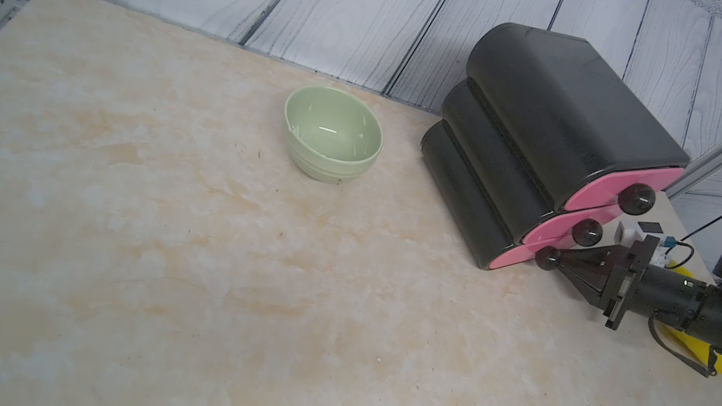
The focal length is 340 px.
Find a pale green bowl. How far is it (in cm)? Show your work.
Pixel: (333, 126)
Edge pixels: (330, 87), (339, 182)
Apparent size = √((339 - 330)² + (182 - 87)²) = 95 px
Physical size ≈ 10.9 cm
Distance from the camera = focal length × physical size / apparent size = 340 × 10.9 / 95 = 39.0 cm
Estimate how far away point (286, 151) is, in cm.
40.8
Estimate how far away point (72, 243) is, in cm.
28.3
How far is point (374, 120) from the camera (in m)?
0.40
